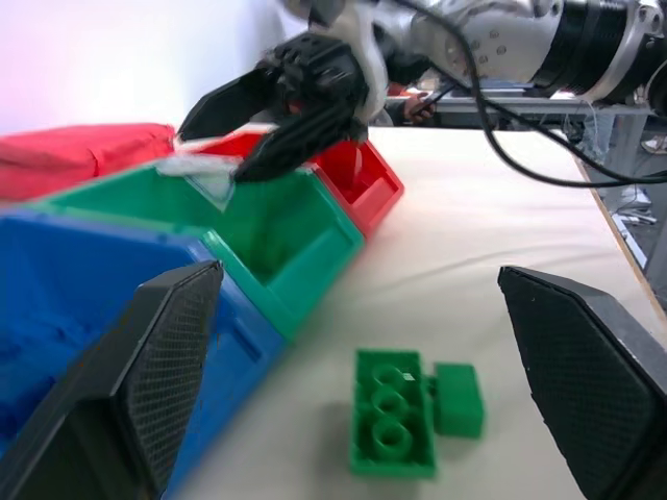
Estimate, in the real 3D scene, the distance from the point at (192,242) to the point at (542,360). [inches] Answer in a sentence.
The real-world distance between the point at (192,242) and the point at (542,360) is approximately 5.8 in.
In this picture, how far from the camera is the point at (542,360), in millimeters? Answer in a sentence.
The point at (542,360) lies at roughly 82 mm from the camera.
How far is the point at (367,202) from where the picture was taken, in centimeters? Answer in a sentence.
Along the camera's viewing axis, the point at (367,202) is 32.6 cm out.
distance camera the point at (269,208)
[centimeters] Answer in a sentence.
The depth of the point at (269,208) is 30.4 cm.
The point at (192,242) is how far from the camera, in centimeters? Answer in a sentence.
The point at (192,242) is at a depth of 18.4 cm.
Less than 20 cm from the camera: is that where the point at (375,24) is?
no
